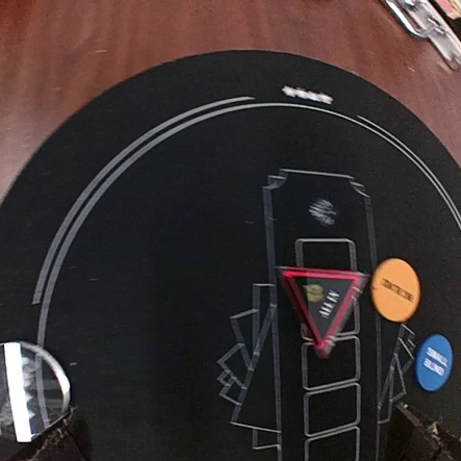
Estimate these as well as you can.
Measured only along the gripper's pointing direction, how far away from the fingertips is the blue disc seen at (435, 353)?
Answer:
14.1 centimeters
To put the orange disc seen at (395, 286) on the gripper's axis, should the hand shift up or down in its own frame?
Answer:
Down
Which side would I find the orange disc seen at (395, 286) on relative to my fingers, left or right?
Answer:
Right
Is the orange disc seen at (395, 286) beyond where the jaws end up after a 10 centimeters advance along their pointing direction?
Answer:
Yes
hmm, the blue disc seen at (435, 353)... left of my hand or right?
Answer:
Right
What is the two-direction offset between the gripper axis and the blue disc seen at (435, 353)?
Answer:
Right by 16.9 centimeters and down by 10.1 centimeters
